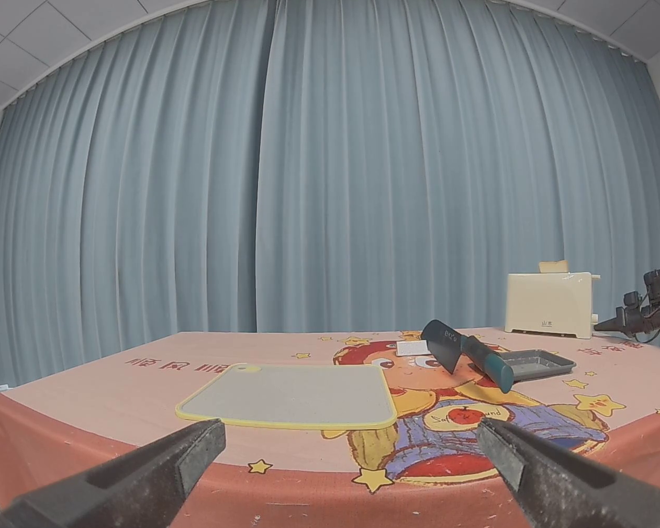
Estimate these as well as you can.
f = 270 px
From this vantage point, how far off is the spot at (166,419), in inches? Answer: 9.3in
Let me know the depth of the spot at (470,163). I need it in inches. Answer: 47.2in
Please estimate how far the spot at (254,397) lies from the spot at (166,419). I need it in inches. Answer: 4.1in
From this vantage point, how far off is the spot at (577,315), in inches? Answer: 19.5in
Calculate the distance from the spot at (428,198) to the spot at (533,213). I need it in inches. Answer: 22.0in
